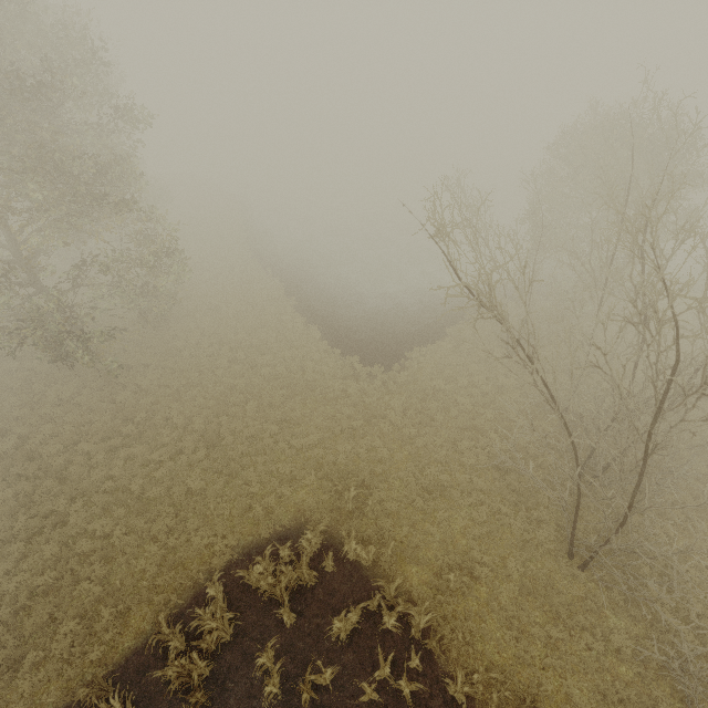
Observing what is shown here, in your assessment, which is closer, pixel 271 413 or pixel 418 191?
pixel 271 413

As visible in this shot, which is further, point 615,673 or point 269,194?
point 269,194

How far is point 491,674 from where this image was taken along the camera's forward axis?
29.2 feet

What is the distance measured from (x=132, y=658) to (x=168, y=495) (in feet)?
17.1

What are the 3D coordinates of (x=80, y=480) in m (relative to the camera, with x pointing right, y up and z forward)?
(-11.34, -5.24, 14.66)

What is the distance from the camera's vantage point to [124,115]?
15.6m

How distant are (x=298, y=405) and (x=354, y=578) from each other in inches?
319

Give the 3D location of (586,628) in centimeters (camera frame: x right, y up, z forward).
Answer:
(690, -814, 1048)

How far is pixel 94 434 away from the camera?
53.3 ft

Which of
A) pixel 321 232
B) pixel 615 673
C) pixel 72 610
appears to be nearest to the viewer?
pixel 615 673

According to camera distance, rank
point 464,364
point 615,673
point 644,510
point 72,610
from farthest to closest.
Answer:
point 464,364 → point 72,610 → point 615,673 → point 644,510

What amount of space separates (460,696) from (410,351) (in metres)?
15.2

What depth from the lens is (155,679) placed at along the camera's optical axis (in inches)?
392

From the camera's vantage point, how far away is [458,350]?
69.2 ft

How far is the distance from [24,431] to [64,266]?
837 inches

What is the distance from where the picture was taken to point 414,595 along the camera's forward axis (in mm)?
11266

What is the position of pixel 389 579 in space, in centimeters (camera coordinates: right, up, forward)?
(117, -733, 1152)

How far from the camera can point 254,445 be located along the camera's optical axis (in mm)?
15586

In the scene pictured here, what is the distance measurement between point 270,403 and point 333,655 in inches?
419

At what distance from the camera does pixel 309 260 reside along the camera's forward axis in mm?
31938

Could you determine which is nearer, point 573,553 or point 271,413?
point 573,553

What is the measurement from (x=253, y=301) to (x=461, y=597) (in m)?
21.1
